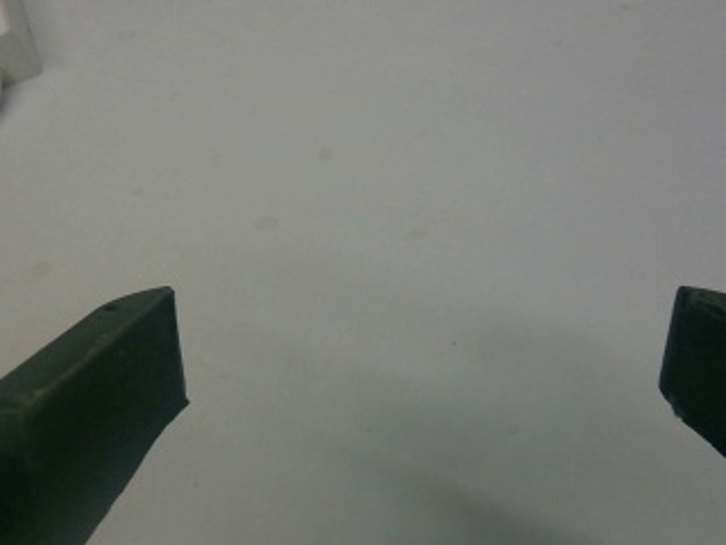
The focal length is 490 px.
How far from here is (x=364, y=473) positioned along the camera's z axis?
134 millimetres

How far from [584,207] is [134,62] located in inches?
8.76

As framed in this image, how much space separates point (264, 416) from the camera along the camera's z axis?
14.5 cm

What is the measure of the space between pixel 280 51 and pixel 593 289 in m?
0.186

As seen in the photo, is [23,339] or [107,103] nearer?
[23,339]

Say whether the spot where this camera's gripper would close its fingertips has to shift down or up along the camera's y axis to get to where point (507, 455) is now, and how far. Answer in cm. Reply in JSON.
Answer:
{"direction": "down", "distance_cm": 4.3}

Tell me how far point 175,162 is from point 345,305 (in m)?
0.101

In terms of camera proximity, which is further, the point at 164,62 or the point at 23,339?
the point at 164,62

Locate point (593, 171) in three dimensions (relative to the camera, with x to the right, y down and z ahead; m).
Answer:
(0.089, -0.039, 0.188)

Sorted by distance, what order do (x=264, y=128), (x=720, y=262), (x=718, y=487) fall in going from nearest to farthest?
1. (x=718, y=487)
2. (x=720, y=262)
3. (x=264, y=128)

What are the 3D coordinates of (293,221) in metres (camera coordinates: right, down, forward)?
(-0.026, -0.019, 0.185)

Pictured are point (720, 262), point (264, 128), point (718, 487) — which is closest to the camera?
point (718, 487)

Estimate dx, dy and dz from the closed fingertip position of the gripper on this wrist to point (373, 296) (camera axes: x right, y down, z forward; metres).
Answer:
(-0.008, 0.001, 0.052)

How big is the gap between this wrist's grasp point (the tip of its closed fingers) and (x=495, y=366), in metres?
0.051

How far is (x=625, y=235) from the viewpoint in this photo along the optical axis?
0.171 metres

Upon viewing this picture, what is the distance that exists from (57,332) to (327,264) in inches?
3.63

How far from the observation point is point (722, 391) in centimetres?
7.7

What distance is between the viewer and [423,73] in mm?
228

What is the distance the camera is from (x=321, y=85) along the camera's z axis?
229 mm

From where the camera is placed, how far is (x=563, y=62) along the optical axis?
0.743 ft

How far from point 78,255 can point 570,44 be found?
23.5 cm

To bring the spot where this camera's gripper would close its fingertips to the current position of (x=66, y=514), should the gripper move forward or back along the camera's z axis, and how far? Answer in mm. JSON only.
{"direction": "back", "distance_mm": 50}

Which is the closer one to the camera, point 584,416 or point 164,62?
point 584,416

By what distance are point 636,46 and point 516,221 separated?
0.127m

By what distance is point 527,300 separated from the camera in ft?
0.523

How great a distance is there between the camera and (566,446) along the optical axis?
13.4cm

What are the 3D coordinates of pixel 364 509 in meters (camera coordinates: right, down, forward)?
(0.000, 0.062, 0.129)
